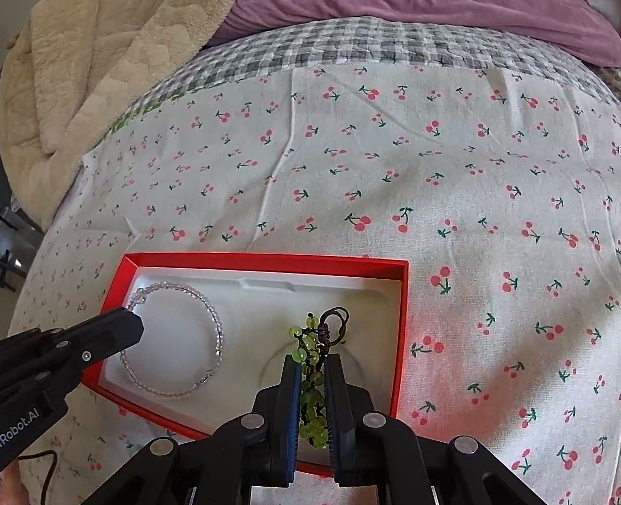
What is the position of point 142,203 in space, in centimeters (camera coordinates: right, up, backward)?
(-17.1, 5.4, -26.7)

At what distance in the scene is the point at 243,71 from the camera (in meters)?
0.310

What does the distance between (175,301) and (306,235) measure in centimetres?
9.6

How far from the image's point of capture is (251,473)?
0.059 metres

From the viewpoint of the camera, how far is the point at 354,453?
6.4 centimetres

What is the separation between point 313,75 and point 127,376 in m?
0.299

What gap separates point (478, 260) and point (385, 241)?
61mm

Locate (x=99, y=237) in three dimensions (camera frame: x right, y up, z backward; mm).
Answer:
(-242, 25, -280)

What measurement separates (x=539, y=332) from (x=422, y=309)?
0.253ft

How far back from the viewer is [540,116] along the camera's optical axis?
19.4cm

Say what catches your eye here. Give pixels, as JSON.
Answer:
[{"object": "green bead bracelet", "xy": [307, 344]}, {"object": "beige blanket", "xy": [110, 44]}]

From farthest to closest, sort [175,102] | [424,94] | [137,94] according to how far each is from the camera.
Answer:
[137,94]
[175,102]
[424,94]

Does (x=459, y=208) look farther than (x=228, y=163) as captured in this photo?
No

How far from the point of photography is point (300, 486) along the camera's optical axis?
0.403ft

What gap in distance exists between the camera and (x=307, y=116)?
0.878ft

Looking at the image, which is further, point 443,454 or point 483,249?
point 483,249

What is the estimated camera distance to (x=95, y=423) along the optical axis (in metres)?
0.163

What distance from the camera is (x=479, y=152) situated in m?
0.205
